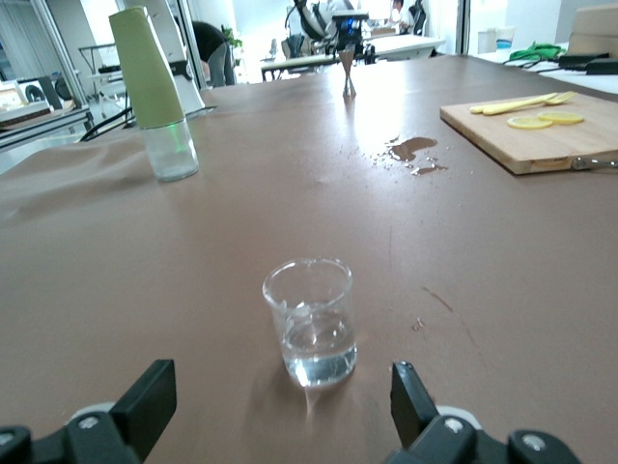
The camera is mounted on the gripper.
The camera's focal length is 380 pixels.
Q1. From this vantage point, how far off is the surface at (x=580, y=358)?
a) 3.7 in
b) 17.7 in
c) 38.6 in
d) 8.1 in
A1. d)

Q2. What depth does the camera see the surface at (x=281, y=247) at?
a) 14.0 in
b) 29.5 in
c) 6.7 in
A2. a)

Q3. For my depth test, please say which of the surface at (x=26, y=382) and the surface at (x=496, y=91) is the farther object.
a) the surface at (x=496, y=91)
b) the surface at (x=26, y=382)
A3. a)

